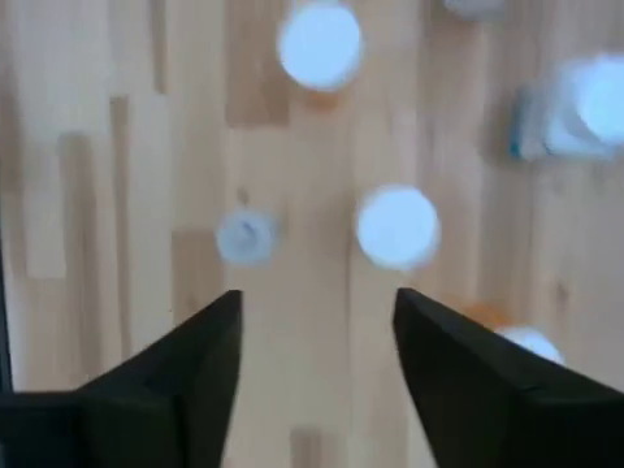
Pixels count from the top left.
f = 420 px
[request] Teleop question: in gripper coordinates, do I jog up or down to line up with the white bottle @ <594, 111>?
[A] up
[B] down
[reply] [A]
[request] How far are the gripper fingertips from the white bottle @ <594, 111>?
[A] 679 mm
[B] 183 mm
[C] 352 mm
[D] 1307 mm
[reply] [B]
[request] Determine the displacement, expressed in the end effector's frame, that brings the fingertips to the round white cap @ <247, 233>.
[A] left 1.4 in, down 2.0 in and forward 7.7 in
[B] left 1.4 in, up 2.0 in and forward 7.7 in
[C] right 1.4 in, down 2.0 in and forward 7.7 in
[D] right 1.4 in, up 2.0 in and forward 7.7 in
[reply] [A]
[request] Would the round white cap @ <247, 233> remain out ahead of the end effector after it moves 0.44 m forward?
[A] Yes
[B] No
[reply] [B]
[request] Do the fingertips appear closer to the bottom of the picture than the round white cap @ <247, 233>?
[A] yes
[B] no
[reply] [A]
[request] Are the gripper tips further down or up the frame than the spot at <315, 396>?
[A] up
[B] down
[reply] [A]
